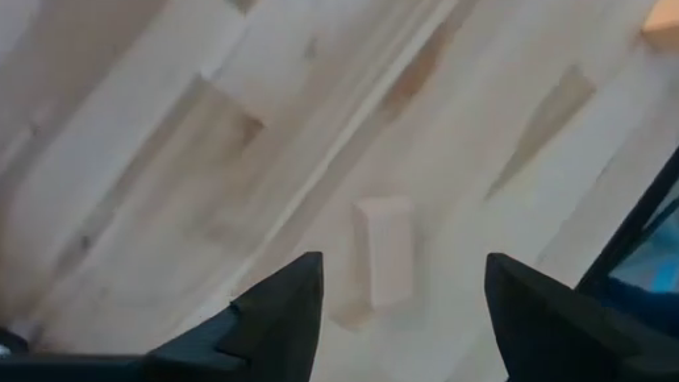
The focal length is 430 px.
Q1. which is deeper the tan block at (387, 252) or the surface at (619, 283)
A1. the surface at (619, 283)

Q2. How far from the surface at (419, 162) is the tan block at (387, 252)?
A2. roughly 2.5 inches

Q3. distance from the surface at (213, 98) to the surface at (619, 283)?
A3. roughly 13.8 inches

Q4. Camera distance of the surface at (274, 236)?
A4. roughly 10.2 inches

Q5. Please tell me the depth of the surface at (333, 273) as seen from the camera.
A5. roughly 10.8 inches

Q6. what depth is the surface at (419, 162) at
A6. roughly 10.8 inches

